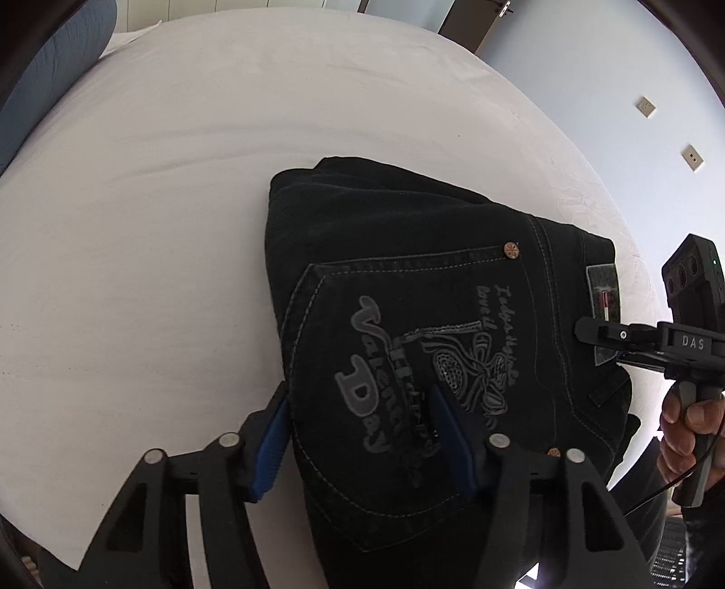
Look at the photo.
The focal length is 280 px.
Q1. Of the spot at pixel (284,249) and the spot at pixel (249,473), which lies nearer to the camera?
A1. The spot at pixel (249,473)

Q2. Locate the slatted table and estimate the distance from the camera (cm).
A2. Not found

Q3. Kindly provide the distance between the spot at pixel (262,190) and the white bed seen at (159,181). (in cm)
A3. About 8.6 centimetres

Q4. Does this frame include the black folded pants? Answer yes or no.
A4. Yes

